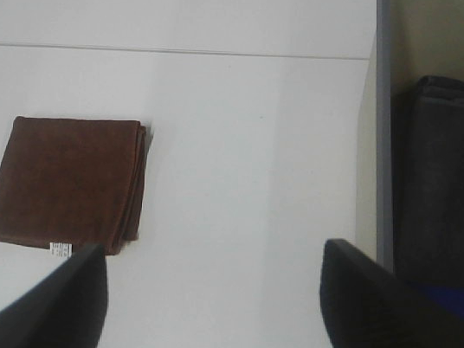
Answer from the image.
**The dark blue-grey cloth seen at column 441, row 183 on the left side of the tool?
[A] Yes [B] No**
[B]

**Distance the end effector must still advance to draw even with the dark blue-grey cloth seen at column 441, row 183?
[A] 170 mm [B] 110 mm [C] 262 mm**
[C]

